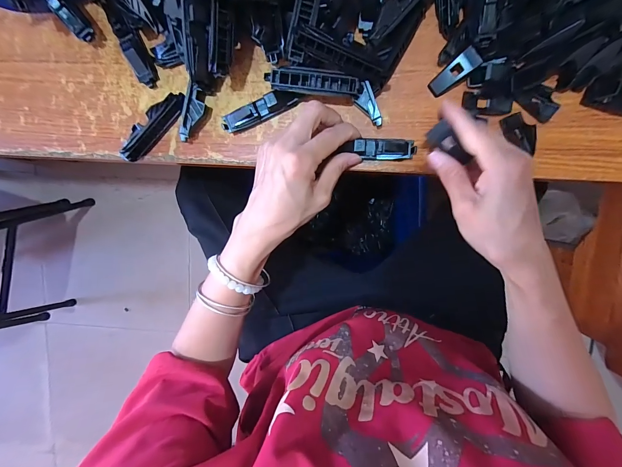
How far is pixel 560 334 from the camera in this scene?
0.745 ft

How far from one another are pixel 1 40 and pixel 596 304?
0.690 metres

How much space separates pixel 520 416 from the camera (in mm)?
228

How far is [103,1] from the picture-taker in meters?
0.254

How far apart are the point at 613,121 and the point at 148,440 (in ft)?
1.496

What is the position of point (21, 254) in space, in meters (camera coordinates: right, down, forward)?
(-0.872, 0.065, 0.868)

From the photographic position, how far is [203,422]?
22.3 cm

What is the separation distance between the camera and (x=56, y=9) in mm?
245

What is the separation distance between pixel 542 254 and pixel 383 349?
163 mm

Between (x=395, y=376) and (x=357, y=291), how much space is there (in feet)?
0.554

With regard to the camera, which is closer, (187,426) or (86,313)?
(187,426)

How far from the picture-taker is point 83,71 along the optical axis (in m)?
0.280

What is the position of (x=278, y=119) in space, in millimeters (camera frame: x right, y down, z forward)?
(-31, -110, 277)

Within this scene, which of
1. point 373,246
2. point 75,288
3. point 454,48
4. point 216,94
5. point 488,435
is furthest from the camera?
point 75,288

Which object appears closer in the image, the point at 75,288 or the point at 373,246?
the point at 373,246

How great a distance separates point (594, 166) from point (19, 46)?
21.85 inches

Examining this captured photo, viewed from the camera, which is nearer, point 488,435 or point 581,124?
point 488,435

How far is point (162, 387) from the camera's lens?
0.257m

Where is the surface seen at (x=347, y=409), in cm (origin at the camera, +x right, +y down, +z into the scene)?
(2.9, 13.9, 22.6)

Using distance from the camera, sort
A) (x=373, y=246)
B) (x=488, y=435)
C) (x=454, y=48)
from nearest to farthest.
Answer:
(x=488, y=435) < (x=454, y=48) < (x=373, y=246)

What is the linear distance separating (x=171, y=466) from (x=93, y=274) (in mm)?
993

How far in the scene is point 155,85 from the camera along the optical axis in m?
0.276

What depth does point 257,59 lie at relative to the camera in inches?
10.65
